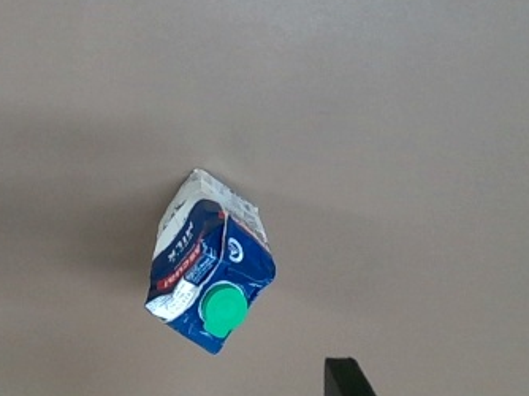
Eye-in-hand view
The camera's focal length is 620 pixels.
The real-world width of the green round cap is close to 0.033 metres.
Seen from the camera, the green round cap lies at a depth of 0.421 metres.
